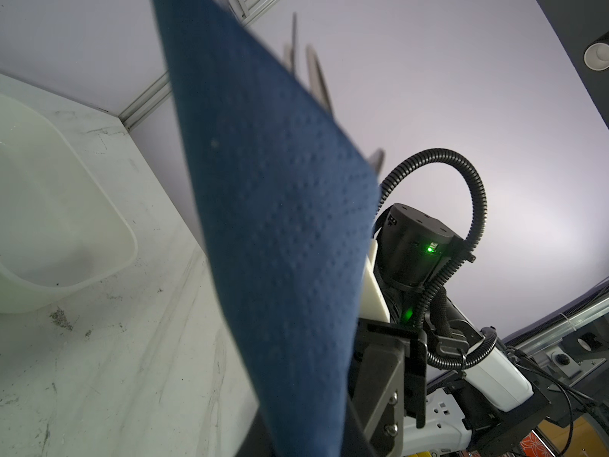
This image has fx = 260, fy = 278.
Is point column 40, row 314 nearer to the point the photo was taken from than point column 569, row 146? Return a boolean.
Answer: True
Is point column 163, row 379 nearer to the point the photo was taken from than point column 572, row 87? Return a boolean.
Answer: True
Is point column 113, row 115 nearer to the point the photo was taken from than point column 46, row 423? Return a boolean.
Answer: False
